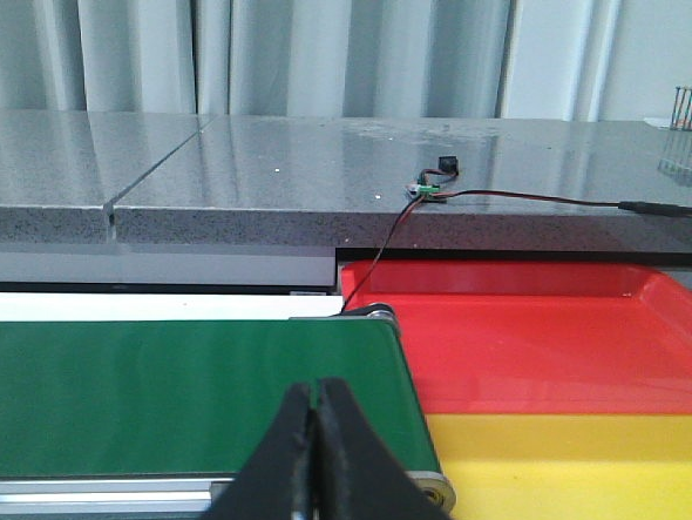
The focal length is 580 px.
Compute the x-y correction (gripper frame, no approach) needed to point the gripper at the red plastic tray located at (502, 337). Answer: In the gripper frame, pointing the fingers straight at the red plastic tray located at (502, 337) calls for a shift of 16.4 centimeters right and 17.0 centimeters down.
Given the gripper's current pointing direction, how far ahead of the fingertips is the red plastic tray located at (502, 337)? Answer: The red plastic tray located at (502, 337): 36.9 centimeters.
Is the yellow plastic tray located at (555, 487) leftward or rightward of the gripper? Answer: Right.
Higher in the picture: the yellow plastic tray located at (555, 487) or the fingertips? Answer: The fingertips are higher in the picture.
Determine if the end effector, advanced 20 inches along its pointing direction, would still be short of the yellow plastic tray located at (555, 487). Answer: no
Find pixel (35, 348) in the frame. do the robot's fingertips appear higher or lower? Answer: In the frame, the robot's fingertips appear lower than pixel (35, 348).
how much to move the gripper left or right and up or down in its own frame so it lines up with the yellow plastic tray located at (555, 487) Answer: The in-plane displacement from the gripper axis to the yellow plastic tray located at (555, 487) amounts to 14.3 centimeters right and 18.0 centimeters down.
